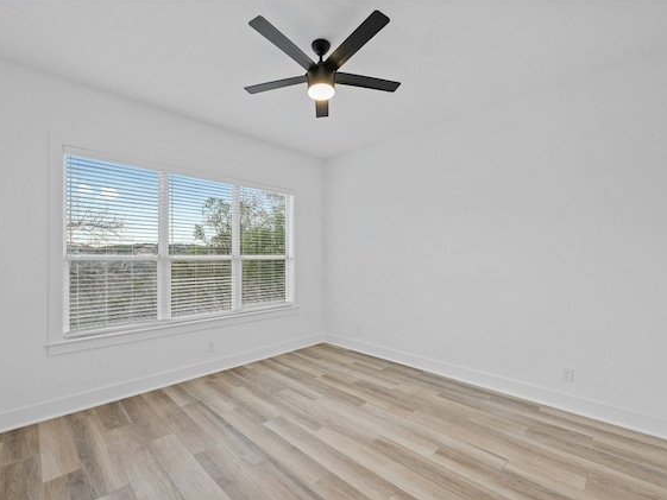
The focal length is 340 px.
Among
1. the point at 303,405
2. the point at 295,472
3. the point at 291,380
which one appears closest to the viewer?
the point at 295,472

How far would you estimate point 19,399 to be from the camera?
97.4 inches

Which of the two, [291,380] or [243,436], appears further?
[291,380]

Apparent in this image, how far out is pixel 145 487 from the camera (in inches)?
73.6

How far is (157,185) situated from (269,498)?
9.39 ft

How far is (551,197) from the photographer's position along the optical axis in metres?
3.06

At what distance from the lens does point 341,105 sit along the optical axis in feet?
10.9

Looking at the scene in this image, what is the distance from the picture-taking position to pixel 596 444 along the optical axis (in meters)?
2.43

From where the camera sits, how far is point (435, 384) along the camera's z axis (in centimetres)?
348

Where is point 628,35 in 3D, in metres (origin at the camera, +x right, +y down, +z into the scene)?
(1.99, -1.46, 2.38)

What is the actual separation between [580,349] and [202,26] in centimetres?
379

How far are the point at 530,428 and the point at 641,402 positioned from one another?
0.84m

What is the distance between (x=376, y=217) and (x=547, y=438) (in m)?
2.82

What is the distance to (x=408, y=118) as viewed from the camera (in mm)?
3663

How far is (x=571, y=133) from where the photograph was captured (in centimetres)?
295

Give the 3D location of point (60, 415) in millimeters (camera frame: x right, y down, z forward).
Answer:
(-2227, 1344, 2638)

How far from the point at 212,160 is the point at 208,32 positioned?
165cm

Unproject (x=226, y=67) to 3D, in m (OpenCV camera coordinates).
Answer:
(-0.84, -1.44, 2.62)

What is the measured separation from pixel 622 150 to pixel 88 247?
445cm

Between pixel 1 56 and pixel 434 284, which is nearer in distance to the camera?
pixel 1 56

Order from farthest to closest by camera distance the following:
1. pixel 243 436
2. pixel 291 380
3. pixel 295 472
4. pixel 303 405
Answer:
pixel 291 380
pixel 303 405
pixel 243 436
pixel 295 472

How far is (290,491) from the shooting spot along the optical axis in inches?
74.0

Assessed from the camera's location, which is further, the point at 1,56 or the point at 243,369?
the point at 243,369
